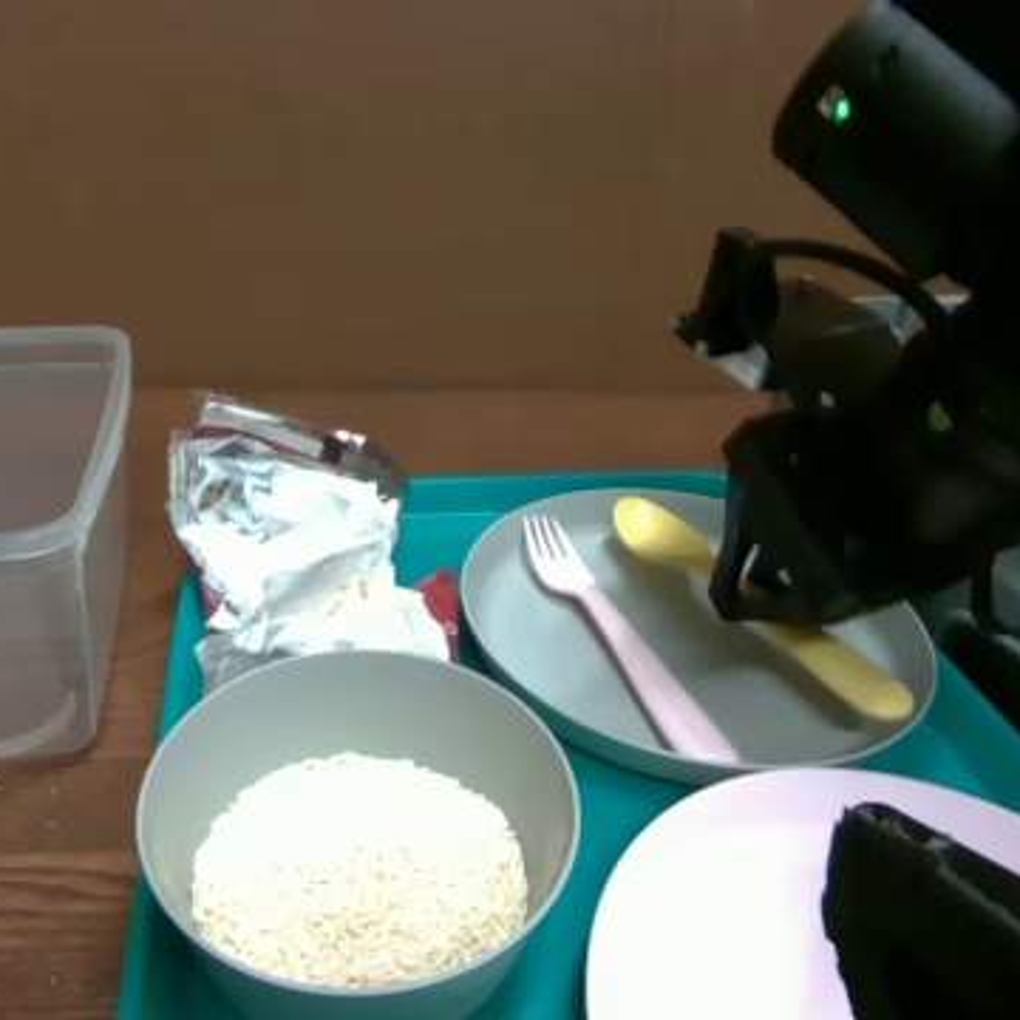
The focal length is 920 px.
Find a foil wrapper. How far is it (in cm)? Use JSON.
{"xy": [287, 491], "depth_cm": 38.8}
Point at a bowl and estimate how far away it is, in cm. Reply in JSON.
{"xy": [369, 704], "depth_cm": 30.3}
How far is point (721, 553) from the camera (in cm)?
35.3
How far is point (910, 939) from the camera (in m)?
0.081
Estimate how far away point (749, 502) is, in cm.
30.7
